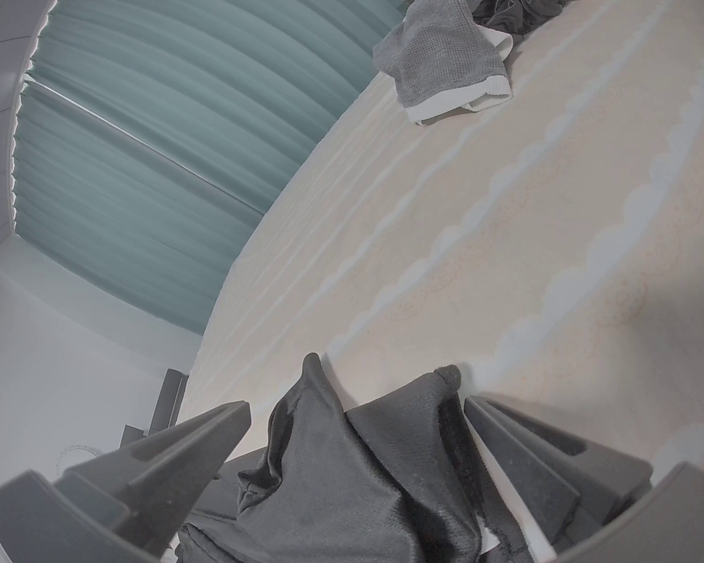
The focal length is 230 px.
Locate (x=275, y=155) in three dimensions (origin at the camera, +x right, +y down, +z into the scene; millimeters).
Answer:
(-473, -778, 1317)

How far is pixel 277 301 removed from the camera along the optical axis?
348 mm

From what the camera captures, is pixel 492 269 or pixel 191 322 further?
pixel 191 322

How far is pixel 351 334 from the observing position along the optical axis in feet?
0.577

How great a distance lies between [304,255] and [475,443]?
12.27 inches

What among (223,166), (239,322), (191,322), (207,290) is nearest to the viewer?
(239,322)

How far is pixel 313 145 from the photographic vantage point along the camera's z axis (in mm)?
1311

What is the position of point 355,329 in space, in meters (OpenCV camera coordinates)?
(0.003, 0.036, 0.175)

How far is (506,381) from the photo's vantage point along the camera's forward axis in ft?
0.270

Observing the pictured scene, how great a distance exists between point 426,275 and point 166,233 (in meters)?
2.028

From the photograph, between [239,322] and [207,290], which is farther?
[207,290]

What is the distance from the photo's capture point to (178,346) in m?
2.032

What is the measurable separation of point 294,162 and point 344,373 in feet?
4.890

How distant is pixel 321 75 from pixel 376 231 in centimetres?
140.2

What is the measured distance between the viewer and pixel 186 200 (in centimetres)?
138.5

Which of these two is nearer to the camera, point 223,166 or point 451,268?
point 451,268

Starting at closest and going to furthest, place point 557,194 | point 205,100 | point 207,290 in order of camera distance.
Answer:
point 557,194 → point 205,100 → point 207,290

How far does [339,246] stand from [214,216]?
1.624 metres

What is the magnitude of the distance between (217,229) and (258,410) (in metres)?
1.681

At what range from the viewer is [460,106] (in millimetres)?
186

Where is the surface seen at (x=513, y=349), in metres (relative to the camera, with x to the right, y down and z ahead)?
(0.069, 0.029, 0.086)

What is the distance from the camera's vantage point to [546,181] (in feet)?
0.337

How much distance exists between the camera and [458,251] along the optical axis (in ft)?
0.438
